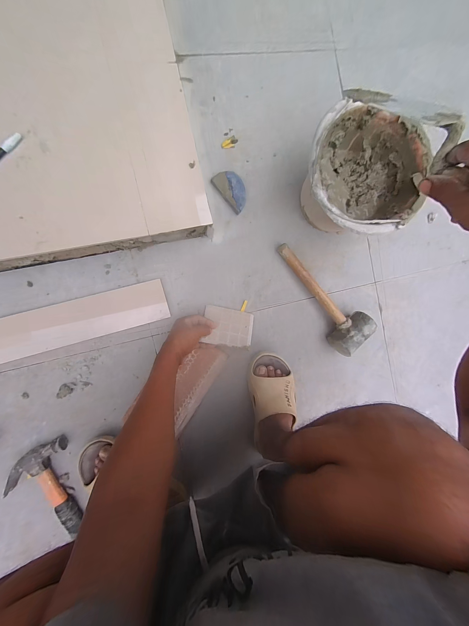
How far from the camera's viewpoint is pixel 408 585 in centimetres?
14.4

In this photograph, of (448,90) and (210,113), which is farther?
(448,90)

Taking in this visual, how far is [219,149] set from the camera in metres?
0.517

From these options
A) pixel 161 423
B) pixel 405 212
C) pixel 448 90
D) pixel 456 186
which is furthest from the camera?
pixel 448 90

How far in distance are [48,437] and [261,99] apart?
2.956ft

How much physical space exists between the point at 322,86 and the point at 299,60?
3.19 inches

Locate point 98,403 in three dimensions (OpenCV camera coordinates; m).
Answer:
(-0.303, 0.201, 0.498)

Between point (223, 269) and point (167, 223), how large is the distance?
16.7 cm

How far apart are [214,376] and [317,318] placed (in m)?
0.295

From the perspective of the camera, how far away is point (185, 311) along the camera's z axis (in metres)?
0.525

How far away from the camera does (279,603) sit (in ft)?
0.594

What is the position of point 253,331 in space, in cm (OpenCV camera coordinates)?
(4.8, 4.6, 55.4)

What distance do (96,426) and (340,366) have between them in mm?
612

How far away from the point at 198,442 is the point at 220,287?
1.209 feet

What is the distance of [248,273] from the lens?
1.802 ft

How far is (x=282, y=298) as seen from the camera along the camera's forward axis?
557 millimetres

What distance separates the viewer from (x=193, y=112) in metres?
0.499

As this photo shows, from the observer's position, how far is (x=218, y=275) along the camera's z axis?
0.536 metres

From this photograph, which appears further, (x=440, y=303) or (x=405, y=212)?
(x=440, y=303)

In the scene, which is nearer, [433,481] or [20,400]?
[433,481]

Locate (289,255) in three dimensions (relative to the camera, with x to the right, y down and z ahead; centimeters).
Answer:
(13.1, -13.8, 53.7)

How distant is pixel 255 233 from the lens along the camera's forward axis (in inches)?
21.52

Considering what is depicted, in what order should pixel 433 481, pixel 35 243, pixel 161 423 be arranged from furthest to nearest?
pixel 35 243
pixel 161 423
pixel 433 481
